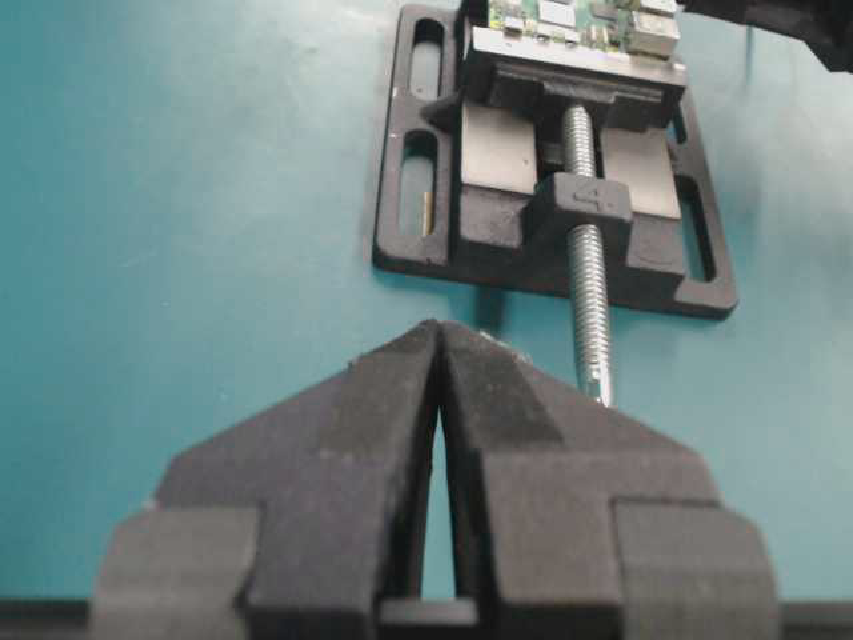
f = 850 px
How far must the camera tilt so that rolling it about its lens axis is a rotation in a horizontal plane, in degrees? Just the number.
39

